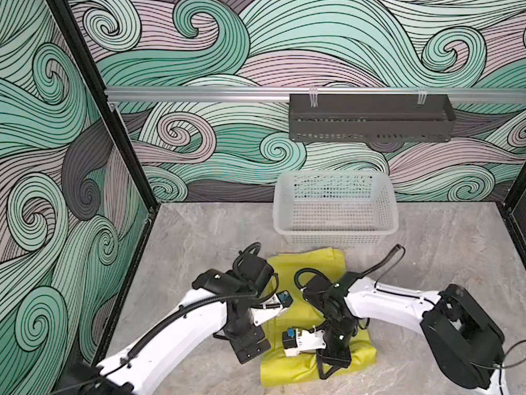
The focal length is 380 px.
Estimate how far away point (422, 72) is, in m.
0.949
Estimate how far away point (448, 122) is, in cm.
93.1
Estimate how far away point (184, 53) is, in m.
0.906
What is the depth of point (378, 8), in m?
0.833
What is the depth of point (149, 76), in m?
0.958
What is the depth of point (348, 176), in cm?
120.7
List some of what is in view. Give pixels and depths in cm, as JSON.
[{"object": "white plastic mesh basket", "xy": [356, 206], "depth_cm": 121.5}]
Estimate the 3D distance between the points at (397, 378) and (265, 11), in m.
0.885
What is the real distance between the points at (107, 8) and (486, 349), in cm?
100.8
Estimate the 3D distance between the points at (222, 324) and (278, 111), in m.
0.659
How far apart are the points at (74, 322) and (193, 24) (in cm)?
74.0
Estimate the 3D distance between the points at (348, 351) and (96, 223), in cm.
71.1
